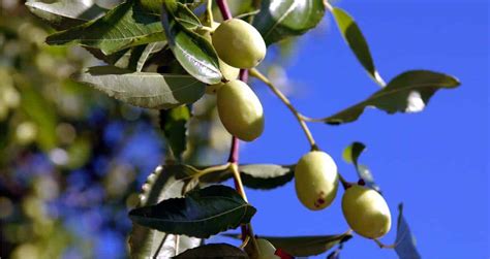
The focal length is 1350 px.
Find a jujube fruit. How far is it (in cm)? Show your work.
Pixel: (240, 110)
Opposite edges: (226, 83), (253, 138)
Span in the image = sqrt((253 - 226)^2 + (138 - 83)^2) = 61 px
Real span ≈ 2.3 cm
Distance = focal length * real span / span in the image = 1350 * 2.3 / 61 = 50.9 cm
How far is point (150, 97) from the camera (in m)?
0.50
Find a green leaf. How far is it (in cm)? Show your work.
Pixel: (399, 95)
Opposite edges: (325, 121), (454, 77)
Span in the image = sqrt((454 - 325)^2 + (121 - 77)^2) = 136 px
Real span ≈ 6.4 cm
Distance = focal length * real span / span in the image = 1350 * 6.4 / 136 = 63.5 cm
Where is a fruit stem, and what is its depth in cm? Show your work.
Pixel: (288, 105)
Opposite edges: (254, 68), (318, 149)
Span in the image = sqrt((318 - 254)^2 + (149 - 68)^2) = 103 px
Real span ≈ 4.4 cm
Distance = focal length * real span / span in the image = 1350 * 4.4 / 103 = 57.7 cm
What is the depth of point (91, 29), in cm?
48.8
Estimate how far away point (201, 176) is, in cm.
61.6
